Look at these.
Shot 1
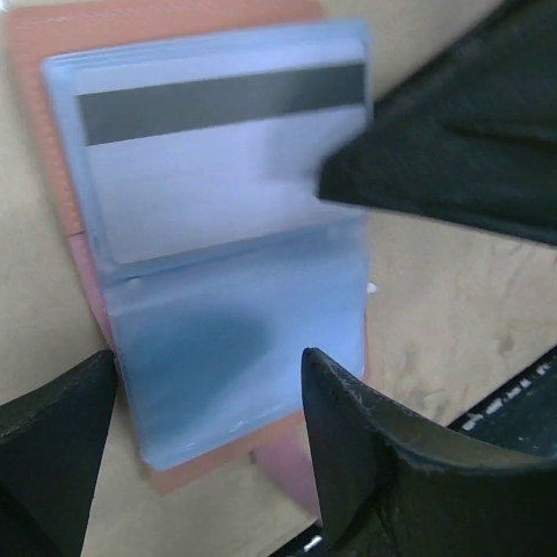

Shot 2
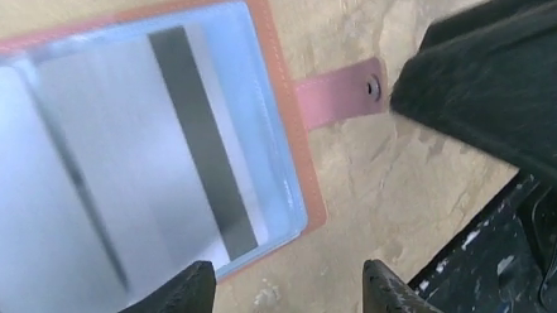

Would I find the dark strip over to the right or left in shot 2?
left
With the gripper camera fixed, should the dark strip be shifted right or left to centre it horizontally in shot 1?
right
